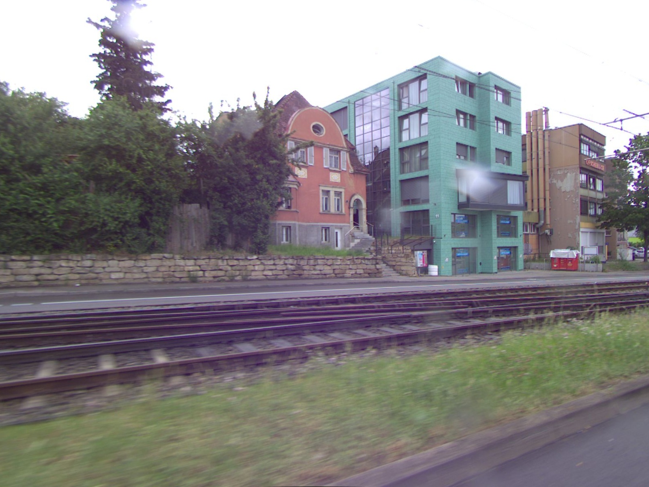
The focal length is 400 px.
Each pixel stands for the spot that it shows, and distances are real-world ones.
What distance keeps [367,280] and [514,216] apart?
26.1 m

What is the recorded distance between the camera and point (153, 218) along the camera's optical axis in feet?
62.8

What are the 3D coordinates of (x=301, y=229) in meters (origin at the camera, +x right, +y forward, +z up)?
(-1.70, 29.84, 0.98)

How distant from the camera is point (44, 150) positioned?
17.0 meters

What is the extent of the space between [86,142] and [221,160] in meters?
6.13

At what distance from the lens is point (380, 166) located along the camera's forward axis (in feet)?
150

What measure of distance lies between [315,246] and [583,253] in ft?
129

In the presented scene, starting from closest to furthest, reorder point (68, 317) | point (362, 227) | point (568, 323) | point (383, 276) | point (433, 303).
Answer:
point (568, 323), point (68, 317), point (433, 303), point (383, 276), point (362, 227)

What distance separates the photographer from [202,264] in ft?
64.5

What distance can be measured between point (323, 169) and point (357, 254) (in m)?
9.57

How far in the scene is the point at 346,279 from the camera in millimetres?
21200

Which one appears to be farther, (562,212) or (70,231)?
(562,212)

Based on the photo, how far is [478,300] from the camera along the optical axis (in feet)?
36.9

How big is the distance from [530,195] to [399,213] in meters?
22.6

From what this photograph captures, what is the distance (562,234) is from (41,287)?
51.5m

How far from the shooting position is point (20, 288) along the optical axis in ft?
50.2

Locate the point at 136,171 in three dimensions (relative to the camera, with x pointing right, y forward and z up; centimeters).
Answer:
(-888, 1869, 328)

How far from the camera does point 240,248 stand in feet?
71.6

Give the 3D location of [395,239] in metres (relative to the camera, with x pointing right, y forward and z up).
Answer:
(5.61, 31.71, 0.30)

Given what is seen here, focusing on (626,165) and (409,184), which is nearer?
(409,184)

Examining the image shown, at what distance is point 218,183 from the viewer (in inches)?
813

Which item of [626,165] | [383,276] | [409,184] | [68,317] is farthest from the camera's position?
[626,165]
